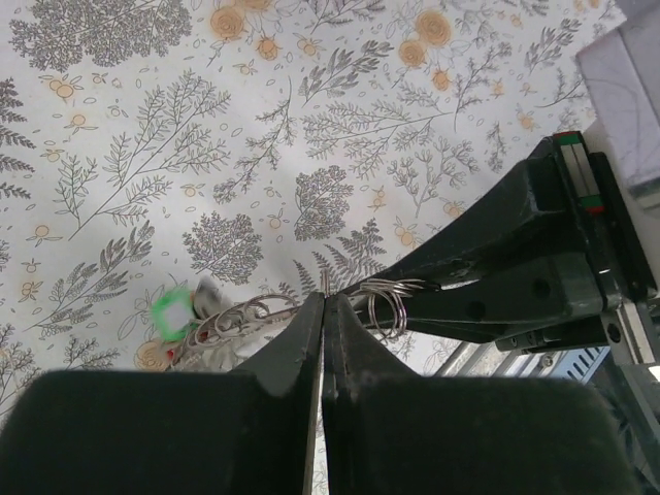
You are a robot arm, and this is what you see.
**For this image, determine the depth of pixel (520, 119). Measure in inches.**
Close to 16.7in.

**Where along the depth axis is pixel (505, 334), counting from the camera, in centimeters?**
17.9cm from the camera.

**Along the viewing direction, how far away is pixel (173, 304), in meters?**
It's roughly 0.307m from the lens.

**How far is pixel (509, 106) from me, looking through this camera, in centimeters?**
42.2cm or so.

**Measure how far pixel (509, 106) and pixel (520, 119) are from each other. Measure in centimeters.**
My estimate is 1.7cm.

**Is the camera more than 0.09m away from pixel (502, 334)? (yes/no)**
yes

